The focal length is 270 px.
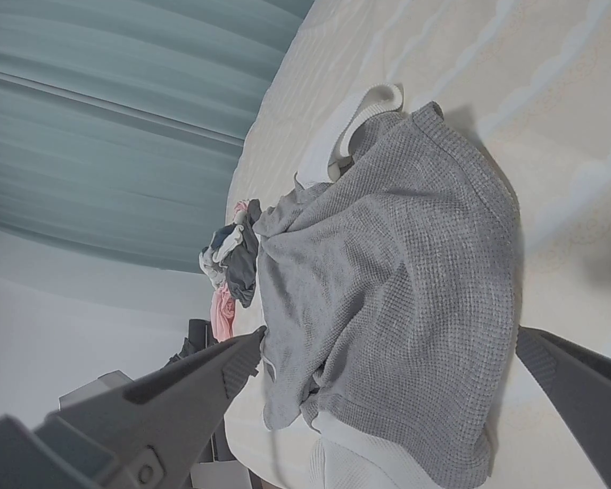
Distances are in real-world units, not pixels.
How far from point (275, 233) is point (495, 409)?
421 mm

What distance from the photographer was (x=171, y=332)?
267.8 centimetres

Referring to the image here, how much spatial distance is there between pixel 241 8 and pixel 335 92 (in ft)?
3.793

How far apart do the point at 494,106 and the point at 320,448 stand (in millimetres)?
365

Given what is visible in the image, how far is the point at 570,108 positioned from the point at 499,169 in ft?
0.191

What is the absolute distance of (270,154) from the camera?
0.828 m

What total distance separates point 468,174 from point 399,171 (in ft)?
0.206

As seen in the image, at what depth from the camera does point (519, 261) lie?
12.5 centimetres

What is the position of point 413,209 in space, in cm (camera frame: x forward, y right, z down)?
(17.6, 7.3, -2.3)

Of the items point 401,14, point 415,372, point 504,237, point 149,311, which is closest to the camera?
point 504,237

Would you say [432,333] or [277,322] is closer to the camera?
[432,333]

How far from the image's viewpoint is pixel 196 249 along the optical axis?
8.256 feet

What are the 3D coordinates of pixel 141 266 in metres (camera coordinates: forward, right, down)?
(2.583, -1.577, 0.238)

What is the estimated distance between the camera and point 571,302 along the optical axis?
0.095 metres

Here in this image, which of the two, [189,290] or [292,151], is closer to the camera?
[292,151]

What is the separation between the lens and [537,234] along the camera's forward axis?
0.375 ft

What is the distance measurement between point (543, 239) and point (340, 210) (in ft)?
0.638

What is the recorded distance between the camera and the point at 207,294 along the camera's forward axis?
8.914ft

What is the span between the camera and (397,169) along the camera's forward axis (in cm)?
20.4

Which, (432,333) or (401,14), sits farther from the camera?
(401,14)

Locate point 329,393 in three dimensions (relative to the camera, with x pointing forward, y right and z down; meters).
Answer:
(0.269, 0.018, 0.151)

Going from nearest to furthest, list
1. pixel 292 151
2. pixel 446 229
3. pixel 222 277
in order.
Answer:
1. pixel 446 229
2. pixel 292 151
3. pixel 222 277

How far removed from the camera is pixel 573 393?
0.046 meters
